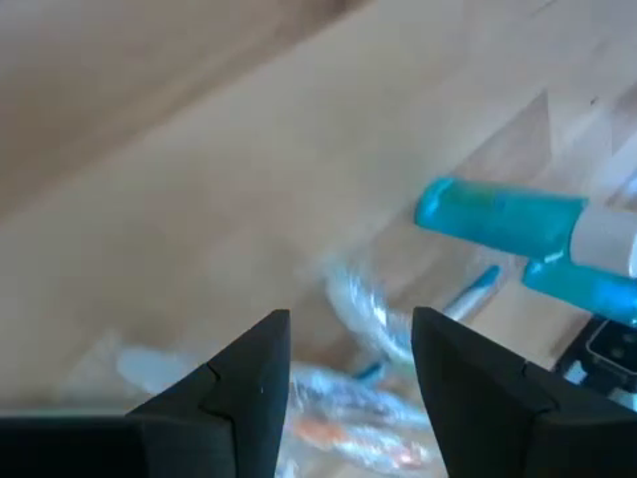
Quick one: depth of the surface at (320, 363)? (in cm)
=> About 19.6 cm.
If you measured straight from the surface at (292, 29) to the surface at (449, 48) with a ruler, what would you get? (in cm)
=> Approximately 8.1 cm.
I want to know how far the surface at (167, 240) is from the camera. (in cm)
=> It's roughly 14.0 cm from the lens.
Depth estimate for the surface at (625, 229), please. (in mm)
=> Estimated at 144 mm.
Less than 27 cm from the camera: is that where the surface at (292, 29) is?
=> yep
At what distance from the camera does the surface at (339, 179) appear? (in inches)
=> Roughly 6.8 in from the viewpoint.
